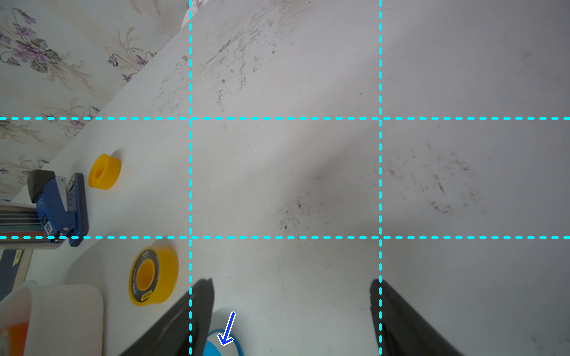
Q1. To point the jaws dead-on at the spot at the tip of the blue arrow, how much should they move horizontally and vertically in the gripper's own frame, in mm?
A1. left: 51 millimeters; down: 93 millimeters

